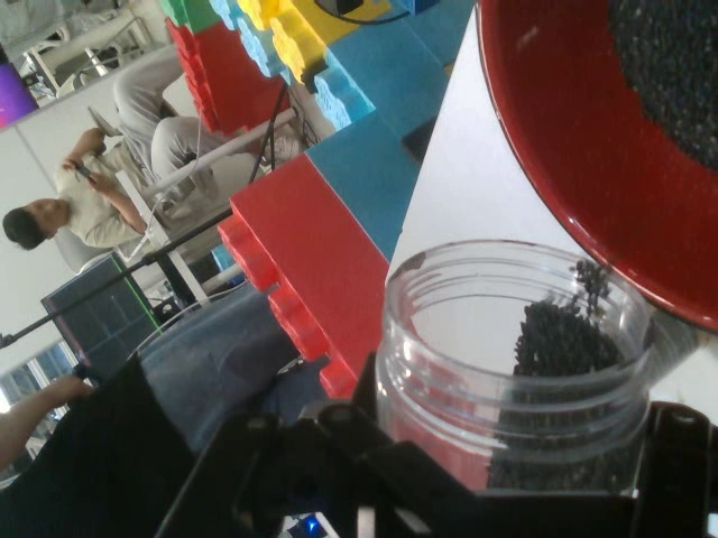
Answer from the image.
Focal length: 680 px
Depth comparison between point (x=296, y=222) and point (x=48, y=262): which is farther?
point (x=48, y=262)
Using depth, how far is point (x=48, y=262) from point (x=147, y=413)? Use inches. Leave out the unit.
83.4
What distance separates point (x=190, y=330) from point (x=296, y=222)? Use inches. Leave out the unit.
11.8
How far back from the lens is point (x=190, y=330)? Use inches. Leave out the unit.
47.1
